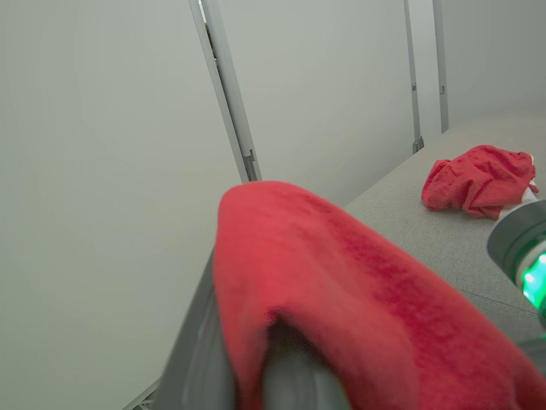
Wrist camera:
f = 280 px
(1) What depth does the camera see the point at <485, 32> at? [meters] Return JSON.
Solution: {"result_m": 1.081}
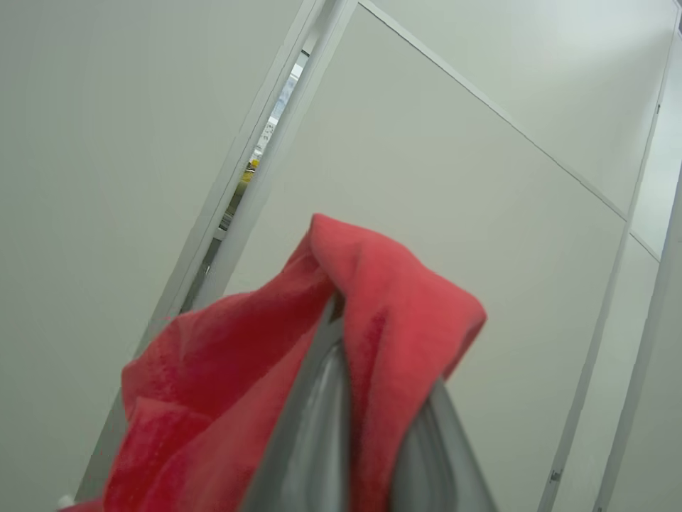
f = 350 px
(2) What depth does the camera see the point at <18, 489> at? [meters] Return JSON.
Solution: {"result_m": 0.480}
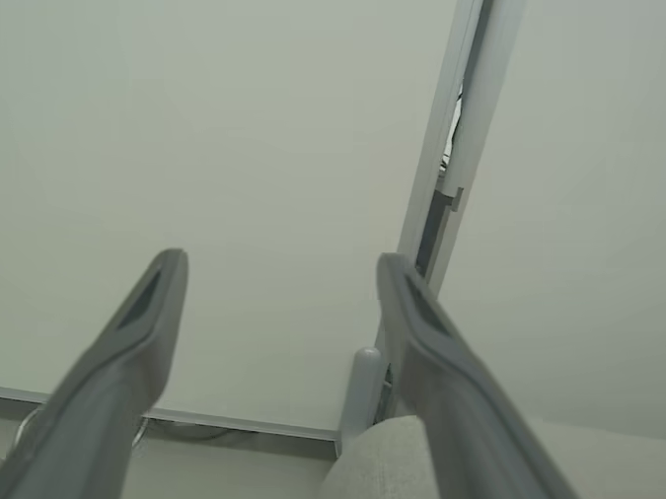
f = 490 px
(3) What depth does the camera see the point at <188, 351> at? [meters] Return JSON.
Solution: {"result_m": 0.733}
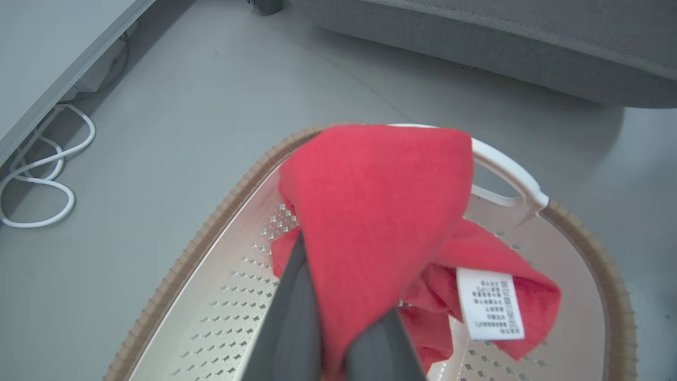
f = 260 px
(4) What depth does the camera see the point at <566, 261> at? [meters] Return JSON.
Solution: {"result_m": 0.149}
